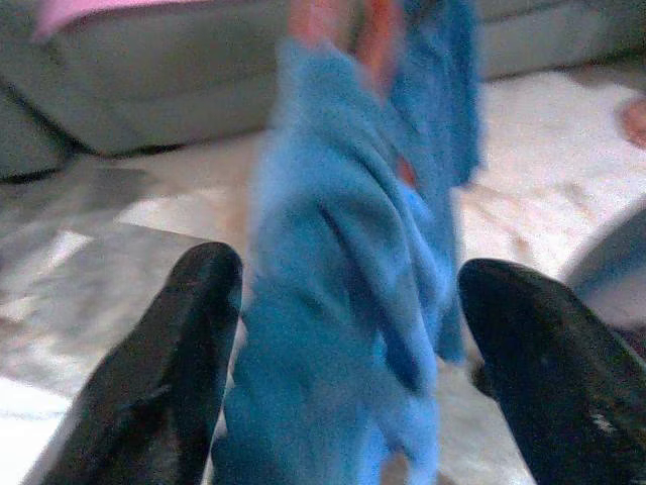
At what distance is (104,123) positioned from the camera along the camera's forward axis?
0.979m

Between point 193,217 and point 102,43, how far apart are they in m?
0.402

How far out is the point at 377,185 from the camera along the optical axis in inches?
4.07

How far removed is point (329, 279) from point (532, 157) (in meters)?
1.008

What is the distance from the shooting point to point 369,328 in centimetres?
9.6

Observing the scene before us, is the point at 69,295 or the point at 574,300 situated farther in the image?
the point at 69,295

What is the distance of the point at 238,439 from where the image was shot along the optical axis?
0.248ft

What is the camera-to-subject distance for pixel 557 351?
2.58 inches

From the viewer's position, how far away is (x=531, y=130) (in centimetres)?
98.9

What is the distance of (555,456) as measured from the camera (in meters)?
0.064

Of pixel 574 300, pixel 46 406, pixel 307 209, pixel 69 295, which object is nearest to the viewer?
pixel 574 300

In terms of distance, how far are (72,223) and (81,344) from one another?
33.5cm

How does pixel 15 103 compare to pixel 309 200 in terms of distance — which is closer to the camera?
pixel 309 200

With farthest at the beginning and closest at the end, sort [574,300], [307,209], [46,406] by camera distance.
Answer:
1. [46,406]
2. [307,209]
3. [574,300]

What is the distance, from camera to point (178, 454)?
2.47 inches

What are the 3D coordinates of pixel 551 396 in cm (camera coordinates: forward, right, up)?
(6.6, 3.7, -2.5)

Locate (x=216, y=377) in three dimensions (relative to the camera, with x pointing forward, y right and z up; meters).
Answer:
(0.078, -0.021, -0.026)

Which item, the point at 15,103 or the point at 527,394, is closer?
the point at 527,394

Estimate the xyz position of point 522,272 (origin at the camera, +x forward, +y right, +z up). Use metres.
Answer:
(0.084, 0.041, -0.006)

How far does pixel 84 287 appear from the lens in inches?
36.43

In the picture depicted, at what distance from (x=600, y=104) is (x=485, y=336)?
1171mm

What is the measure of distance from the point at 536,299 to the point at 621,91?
1.233 meters
